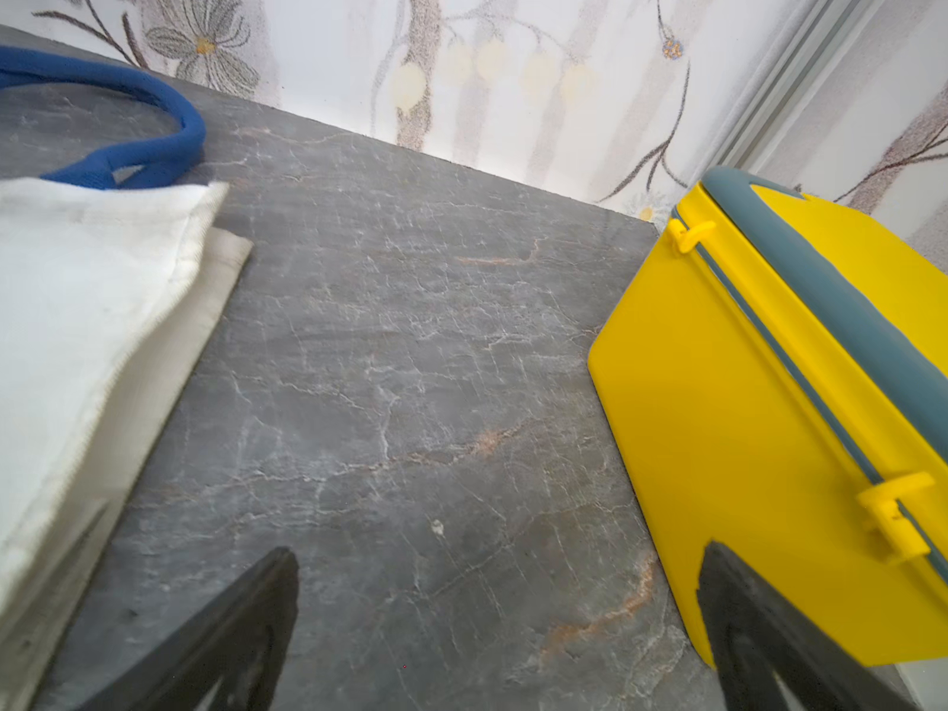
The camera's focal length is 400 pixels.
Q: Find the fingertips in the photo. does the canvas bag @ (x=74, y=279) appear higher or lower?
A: higher
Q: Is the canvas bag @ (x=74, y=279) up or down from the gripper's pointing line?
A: up
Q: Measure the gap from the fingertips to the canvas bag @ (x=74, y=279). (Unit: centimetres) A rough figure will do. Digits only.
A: 25
